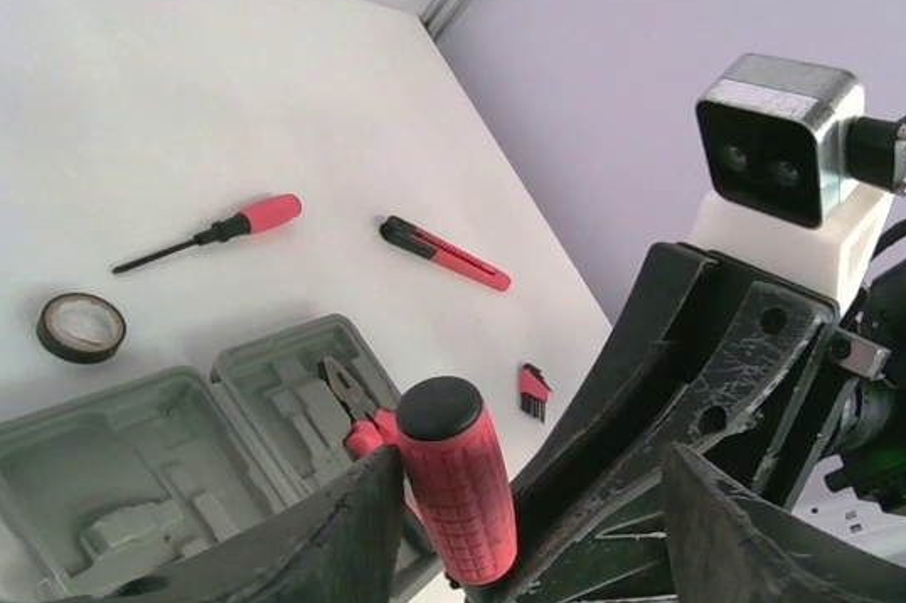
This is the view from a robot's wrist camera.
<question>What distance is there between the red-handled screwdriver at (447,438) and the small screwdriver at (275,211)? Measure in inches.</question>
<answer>17.7 inches</answer>
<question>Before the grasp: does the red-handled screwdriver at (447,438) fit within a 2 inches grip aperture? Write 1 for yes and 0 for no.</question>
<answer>1</answer>
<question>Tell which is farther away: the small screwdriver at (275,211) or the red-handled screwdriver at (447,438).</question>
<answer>the small screwdriver</answer>
